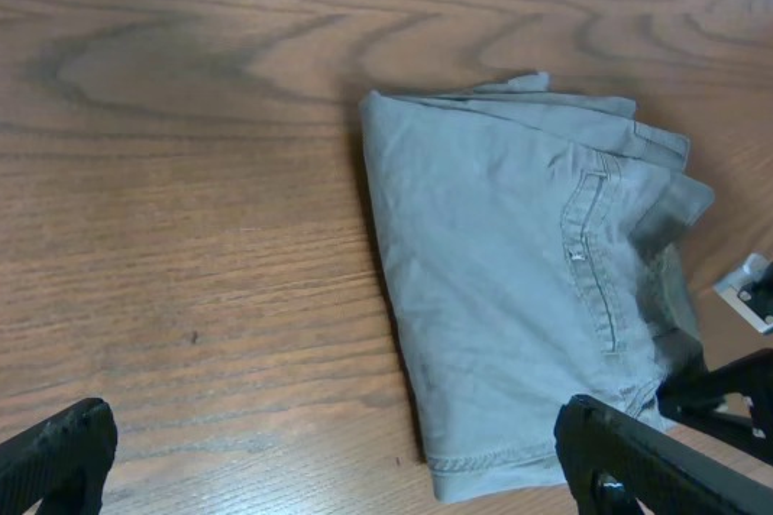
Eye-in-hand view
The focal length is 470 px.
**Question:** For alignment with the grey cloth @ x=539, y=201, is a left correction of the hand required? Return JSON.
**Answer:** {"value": false}

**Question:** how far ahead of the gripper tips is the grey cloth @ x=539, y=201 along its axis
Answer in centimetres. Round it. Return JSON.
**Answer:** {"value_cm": 28}

